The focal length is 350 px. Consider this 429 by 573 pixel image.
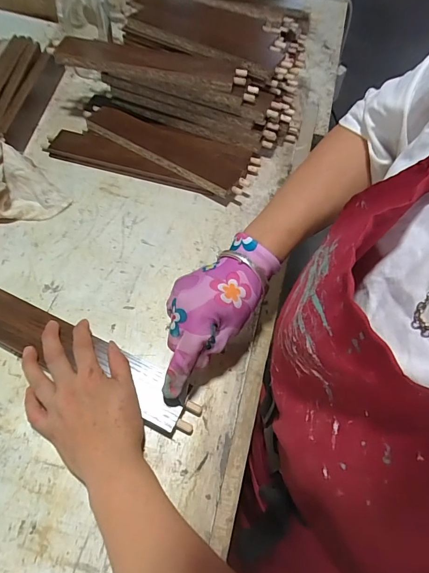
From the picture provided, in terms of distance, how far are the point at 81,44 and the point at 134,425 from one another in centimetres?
53.5

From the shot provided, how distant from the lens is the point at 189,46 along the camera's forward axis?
1.803 ft

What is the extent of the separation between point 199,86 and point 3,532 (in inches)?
22.36

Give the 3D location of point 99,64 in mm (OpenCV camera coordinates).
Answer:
(-168, -320, 502)

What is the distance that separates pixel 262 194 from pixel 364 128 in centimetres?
20.9

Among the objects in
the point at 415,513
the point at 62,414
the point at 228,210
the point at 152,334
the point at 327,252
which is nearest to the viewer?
the point at 415,513

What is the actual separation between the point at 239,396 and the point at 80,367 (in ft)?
0.54

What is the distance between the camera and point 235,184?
0.51 metres

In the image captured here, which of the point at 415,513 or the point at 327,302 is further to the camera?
the point at 327,302

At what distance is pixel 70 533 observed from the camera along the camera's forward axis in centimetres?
29.5

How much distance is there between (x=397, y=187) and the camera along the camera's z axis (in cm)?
23.2

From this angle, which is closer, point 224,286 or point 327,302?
point 327,302

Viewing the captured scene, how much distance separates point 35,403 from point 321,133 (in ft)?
2.08

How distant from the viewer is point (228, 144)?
1.861ft

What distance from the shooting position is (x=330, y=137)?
0.37 m

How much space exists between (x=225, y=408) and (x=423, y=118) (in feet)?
1.02

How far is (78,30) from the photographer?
26.58 inches

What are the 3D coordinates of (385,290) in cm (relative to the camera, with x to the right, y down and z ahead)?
(9.8, 0.3, 21.1)

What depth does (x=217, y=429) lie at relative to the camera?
354mm

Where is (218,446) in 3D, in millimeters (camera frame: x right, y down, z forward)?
(2, 157, 346)

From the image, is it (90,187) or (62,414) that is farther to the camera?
(90,187)

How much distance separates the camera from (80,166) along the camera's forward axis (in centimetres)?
52.8

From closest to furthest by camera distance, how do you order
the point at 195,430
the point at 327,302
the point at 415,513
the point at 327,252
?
1. the point at 415,513
2. the point at 327,302
3. the point at 327,252
4. the point at 195,430
